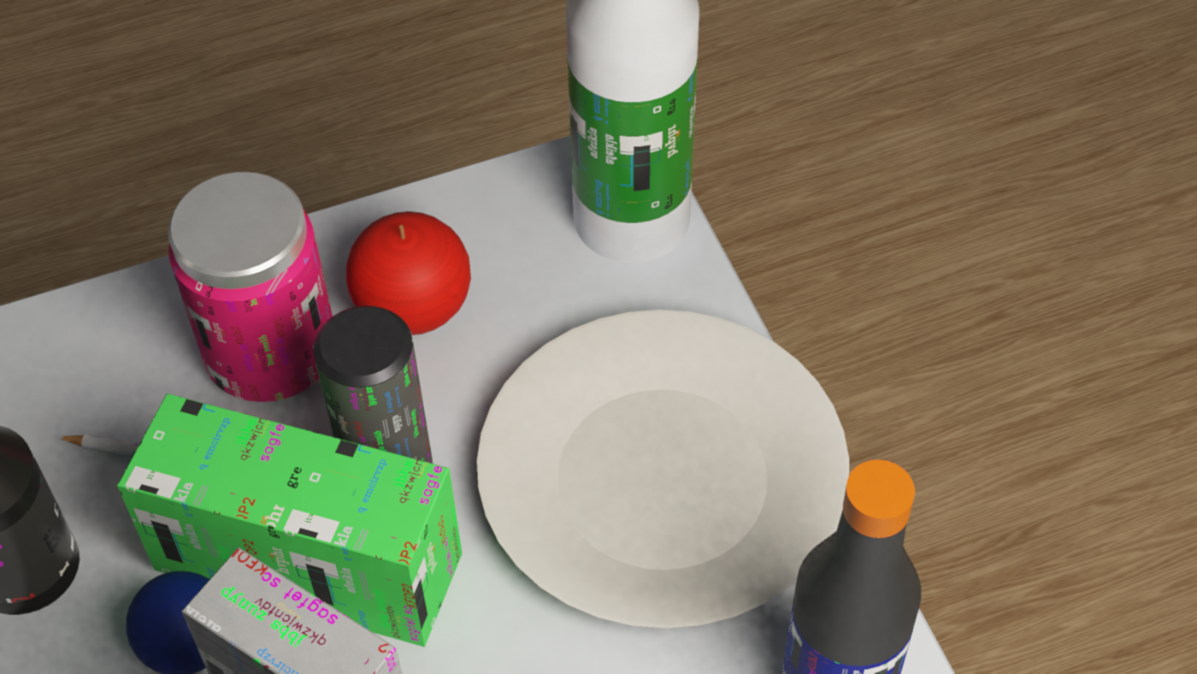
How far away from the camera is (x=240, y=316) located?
3.406ft

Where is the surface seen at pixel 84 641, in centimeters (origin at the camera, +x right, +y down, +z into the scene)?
(-28.7, 17.0, 102.5)

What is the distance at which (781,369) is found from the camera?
1102 mm

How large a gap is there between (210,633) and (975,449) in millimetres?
1223

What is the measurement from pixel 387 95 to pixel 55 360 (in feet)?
3.681

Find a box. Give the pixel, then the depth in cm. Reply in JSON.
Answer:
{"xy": [297, 512], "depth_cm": 96.1}

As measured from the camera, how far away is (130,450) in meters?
1.089

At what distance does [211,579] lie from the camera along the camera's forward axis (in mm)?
839

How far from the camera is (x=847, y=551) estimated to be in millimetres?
834

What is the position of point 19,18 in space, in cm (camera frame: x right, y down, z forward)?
(-72.4, -39.8, 229.7)

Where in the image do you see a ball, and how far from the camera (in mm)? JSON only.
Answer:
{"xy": [165, 623], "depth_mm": 971}

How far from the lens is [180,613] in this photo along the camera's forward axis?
0.973 meters

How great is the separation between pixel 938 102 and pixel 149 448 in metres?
1.413

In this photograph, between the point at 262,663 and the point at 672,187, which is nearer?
the point at 262,663

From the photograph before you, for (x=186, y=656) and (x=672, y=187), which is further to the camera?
(x=672, y=187)

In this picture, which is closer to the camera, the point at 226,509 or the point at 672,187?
the point at 226,509

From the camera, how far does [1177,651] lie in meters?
1.777

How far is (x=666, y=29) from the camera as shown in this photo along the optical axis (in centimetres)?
102.0

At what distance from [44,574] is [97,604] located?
0.038 m
